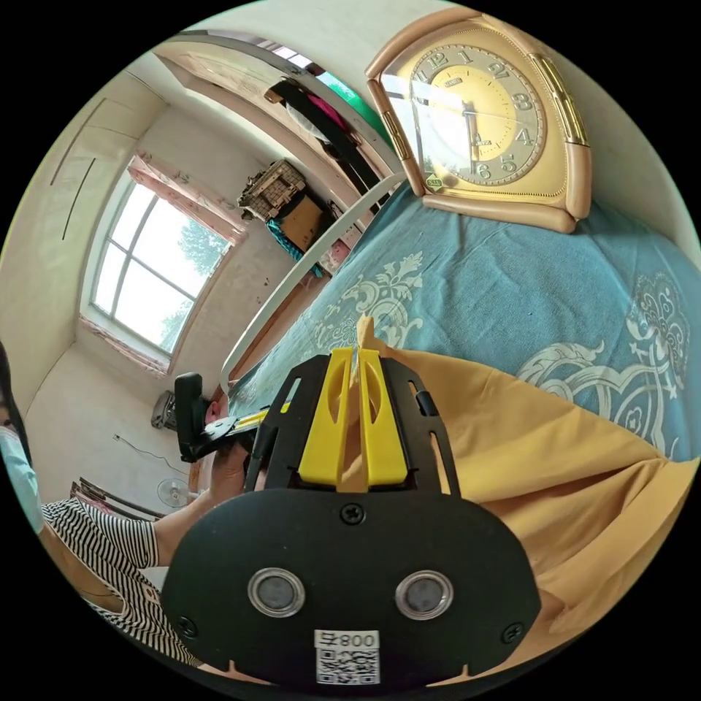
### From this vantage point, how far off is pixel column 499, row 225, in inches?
about 9.4 in

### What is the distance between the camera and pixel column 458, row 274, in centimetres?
about 26.4 cm

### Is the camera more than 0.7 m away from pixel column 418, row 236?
no

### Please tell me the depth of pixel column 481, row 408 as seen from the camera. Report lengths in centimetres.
about 16.4 cm

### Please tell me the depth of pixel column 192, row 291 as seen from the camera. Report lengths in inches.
about 97.0 in

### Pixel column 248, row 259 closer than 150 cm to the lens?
no

